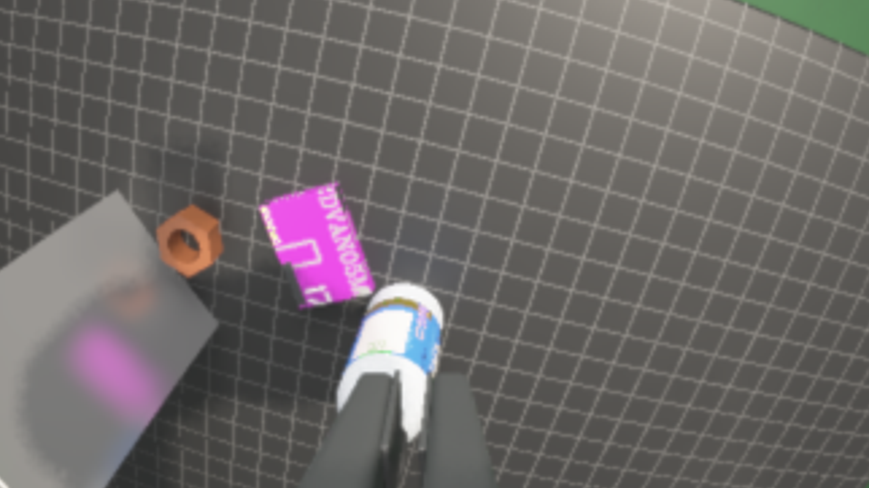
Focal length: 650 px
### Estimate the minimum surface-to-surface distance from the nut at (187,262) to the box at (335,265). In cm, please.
3.2

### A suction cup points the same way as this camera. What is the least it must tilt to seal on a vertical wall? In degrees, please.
66

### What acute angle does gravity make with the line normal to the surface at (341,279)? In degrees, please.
0

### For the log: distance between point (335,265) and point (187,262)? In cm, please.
8.6

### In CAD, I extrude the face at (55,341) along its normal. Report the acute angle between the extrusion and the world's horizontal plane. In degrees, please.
0

